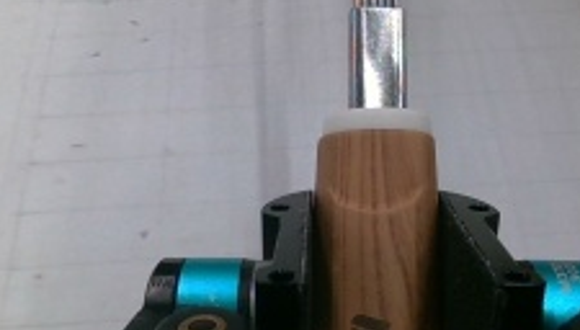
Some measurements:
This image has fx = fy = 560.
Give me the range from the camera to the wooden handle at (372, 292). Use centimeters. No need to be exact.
8
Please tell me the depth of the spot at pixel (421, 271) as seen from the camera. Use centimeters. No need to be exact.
8
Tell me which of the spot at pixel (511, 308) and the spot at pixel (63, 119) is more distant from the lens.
spot at pixel (63, 119)
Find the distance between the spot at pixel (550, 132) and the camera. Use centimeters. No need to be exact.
20
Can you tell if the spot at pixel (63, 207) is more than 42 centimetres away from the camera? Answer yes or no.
No
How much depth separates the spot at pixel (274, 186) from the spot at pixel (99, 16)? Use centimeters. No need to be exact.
4
